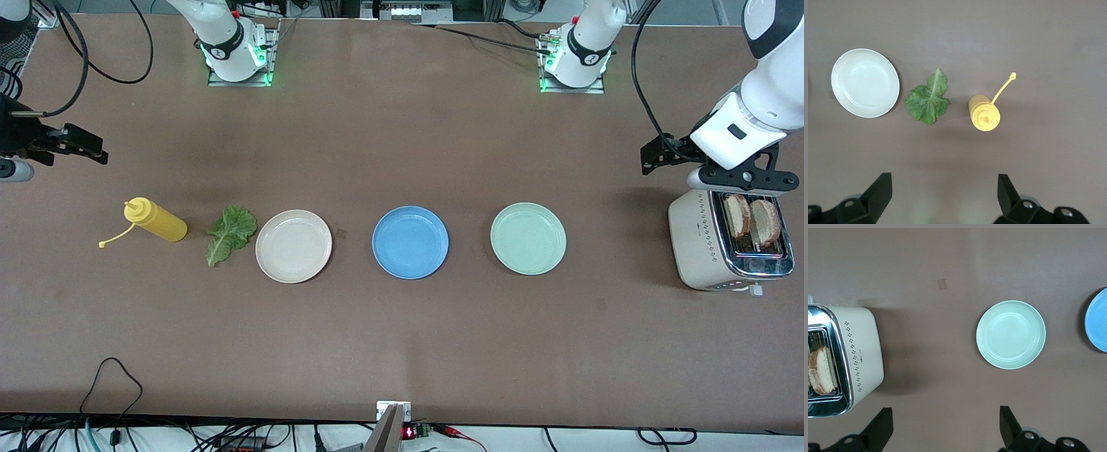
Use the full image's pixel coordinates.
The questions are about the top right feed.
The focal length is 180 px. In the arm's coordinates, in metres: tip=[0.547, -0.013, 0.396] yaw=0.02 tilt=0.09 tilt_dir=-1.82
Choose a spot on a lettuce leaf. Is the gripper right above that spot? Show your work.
Lettuce leaf: pixel (928, 99)
Spot straight below the gripper: (956, 106)
Error right in the image ~ -0.083 m
Error up in the image ~ 0.027 m
Image right, in the arm's axes = (cos(yaw), sin(yaw)) = (cos(0.02), sin(0.02)) = (1.000, 0.020)
Image up, in the arm's axes = (-sin(yaw), cos(yaw)) = (-0.020, 1.000)
Move = error right * image right + error up * image up = -0.083 * (1.000, 0.020) + 0.027 * (-0.020, 1.000) = (-0.084, 0.025) m
Goal = tip + move = (0.547, -0.013) + (-0.084, 0.025) = (0.463, 0.012) m
Length of the move = sqrt((-0.084)**2 + 0.025**2) = 0.088 m
Lined up (within 0.02 m)? 0.088 >= 0.02, so no
